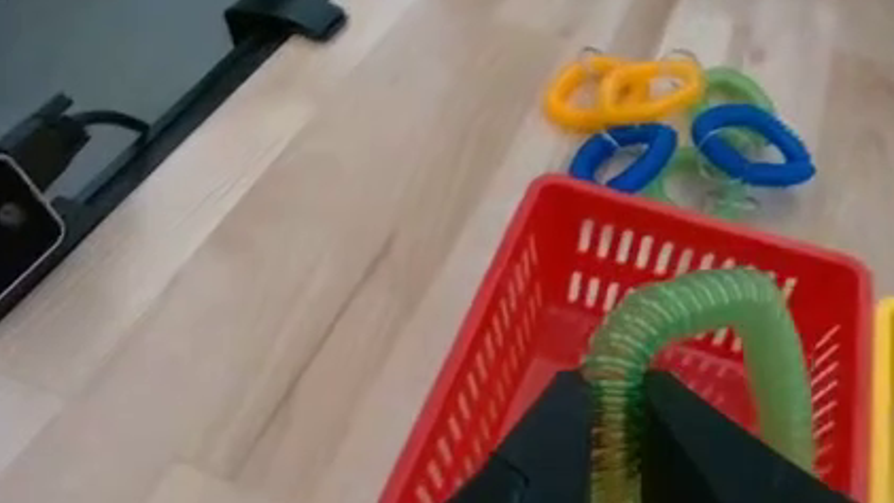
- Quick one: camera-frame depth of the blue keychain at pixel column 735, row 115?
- about 0.306 m
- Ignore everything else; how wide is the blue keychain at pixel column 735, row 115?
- about 0.048 m
